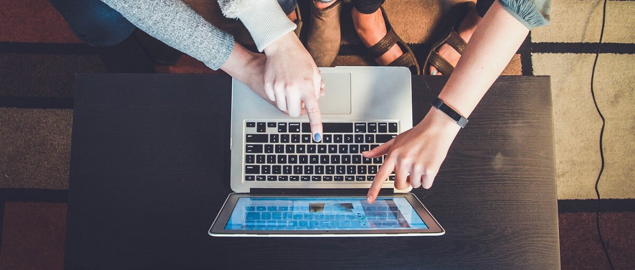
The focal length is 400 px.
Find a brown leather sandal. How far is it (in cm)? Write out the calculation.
Position in the image: (389, 44)
Edge pixels: (379, 7), (416, 74)
Apparent span = sqrt((416 - 379)**2 + (74 - 7)**2) = 77 px
Real span ~ 19.8 cm
Depth = focal length * real span / apparent span = 400 * 19.8 / 77 = 102.9 cm
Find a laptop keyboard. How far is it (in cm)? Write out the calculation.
Position in the image: (312, 155)
Edge pixels: (245, 154), (396, 135)
Apparent span = sqrt((396 - 245)**2 + (154 - 135)**2) = 152 px
Real span ~ 25.1 cm
Depth = focal length * real span / apparent span = 400 * 25.1 / 152 = 66.1 cm
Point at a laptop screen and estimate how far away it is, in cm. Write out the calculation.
Position in the image: (321, 214)
Edge pixels: (232, 214), (417, 214)
Apparent span = 417 - 232 = 185 px
Real span ~ 27.6 cm
Depth = focal length * real span / apparent span = 400 * 27.6 / 185 = 59.7 cm
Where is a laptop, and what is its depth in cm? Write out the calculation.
Position in the image: (323, 167)
Edge pixels: (208, 232), (410, 127)
Apparent span = sqrt((410 - 208)**2 + (232 - 127)**2) = 228 px
Real span ~ 37.4 cm
Depth = focal length * real span / apparent span = 400 * 37.4 / 228 = 65.6 cm
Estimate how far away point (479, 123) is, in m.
0.670
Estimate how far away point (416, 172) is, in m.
0.606
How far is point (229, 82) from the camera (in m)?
0.668
